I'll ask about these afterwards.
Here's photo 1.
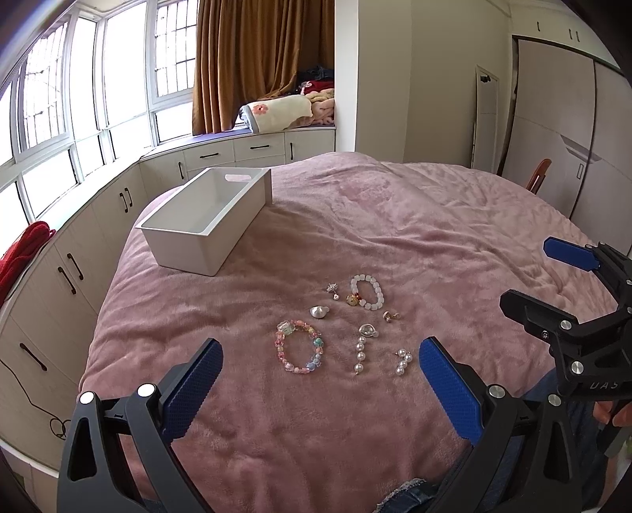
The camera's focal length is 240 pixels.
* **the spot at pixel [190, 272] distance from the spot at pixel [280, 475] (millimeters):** 372
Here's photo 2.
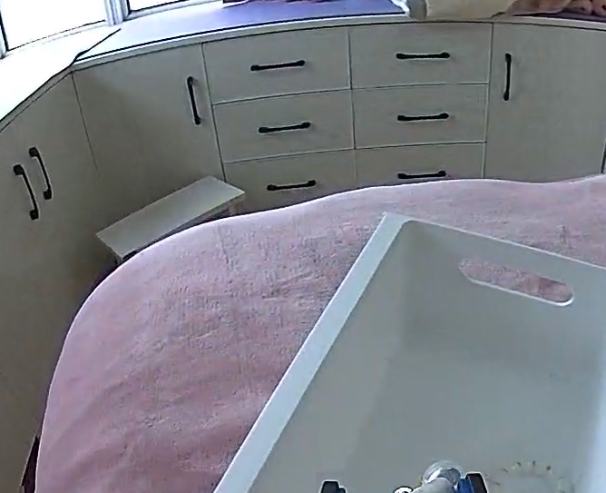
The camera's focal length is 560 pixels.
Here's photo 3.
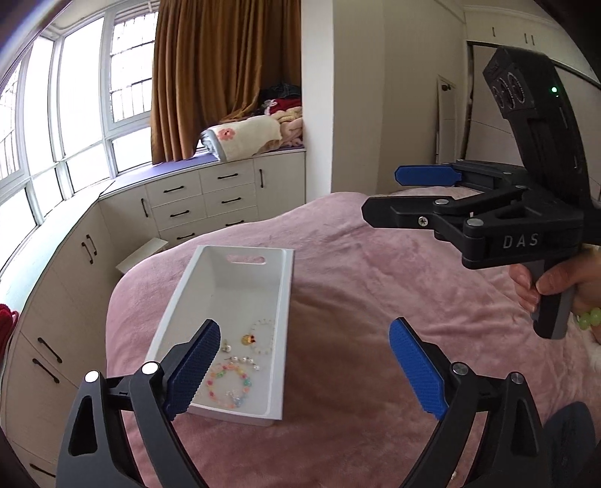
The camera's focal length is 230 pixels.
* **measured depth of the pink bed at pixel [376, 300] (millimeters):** 446
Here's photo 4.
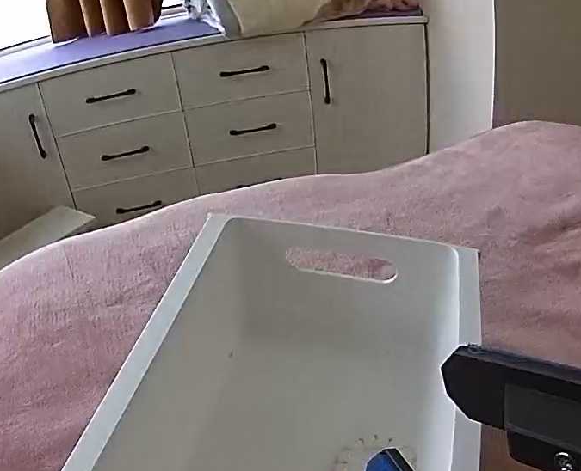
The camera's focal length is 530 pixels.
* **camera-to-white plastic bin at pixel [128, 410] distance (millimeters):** 237
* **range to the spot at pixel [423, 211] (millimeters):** 519
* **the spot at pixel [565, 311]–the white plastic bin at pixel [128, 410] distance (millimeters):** 365
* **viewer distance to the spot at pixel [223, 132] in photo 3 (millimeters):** 1180
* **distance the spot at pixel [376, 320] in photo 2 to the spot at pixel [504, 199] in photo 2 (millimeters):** 251
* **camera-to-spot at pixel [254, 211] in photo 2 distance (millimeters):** 1570
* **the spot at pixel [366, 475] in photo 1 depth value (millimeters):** 190
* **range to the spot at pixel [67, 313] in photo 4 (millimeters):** 417
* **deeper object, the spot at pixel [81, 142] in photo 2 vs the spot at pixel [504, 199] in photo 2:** spot at pixel [81, 142] in photo 2
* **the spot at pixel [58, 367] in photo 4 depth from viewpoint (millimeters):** 371
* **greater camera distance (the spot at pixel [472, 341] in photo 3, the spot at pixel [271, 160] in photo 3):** spot at pixel [271, 160] in photo 3
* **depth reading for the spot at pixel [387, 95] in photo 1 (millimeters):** 1156
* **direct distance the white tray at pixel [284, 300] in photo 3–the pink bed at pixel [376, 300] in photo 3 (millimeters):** 214
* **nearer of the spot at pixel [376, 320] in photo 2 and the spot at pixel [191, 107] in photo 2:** spot at pixel [376, 320] in photo 2
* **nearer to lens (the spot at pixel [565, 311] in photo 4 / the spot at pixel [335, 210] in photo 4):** spot at pixel [565, 311] in photo 4
